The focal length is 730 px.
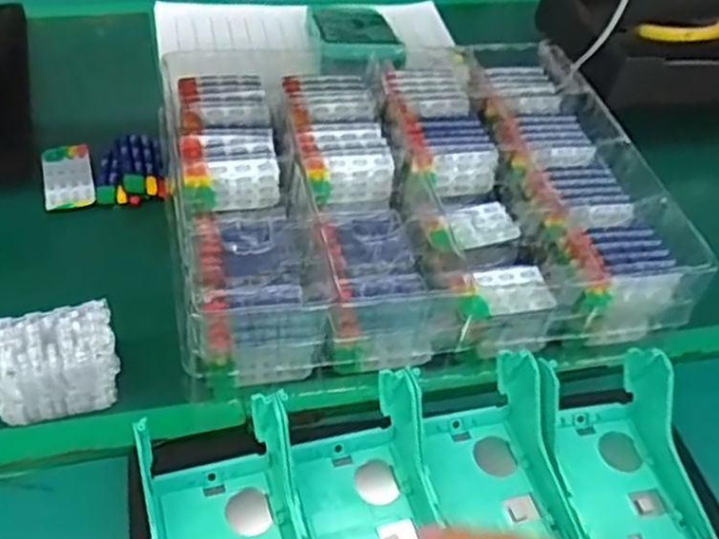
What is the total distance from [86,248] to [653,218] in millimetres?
424

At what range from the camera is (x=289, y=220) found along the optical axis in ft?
1.683

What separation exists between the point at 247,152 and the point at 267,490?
231mm

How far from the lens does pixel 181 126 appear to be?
509mm

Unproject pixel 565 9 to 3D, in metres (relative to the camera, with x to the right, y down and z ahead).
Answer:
(0.199, -0.252, 0.718)

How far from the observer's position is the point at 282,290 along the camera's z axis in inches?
18.26

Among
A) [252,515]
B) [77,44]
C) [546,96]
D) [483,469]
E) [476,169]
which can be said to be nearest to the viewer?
[252,515]

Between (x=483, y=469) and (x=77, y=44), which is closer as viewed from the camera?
(x=483, y=469)

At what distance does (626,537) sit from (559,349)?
0.419 feet

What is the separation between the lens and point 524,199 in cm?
52.9

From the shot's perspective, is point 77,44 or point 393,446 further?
point 77,44

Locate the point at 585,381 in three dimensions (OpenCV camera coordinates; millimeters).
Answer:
(153, 77, 505)

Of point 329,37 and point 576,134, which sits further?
point 329,37

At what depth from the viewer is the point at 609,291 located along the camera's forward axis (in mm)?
472

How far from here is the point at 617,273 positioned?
47.3 cm

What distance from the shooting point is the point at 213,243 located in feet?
1.597

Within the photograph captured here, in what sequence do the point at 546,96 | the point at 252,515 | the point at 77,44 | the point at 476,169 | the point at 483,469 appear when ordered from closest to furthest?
the point at 252,515 < the point at 483,469 < the point at 476,169 < the point at 546,96 < the point at 77,44

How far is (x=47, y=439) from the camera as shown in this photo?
0.416 m

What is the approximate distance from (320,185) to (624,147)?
0.223 metres

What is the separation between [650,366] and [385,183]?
0.692 ft

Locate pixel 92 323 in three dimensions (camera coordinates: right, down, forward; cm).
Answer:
(-15.0, 3.0, 40.0)

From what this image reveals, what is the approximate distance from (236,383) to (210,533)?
0.093 metres

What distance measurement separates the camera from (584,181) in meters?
0.534
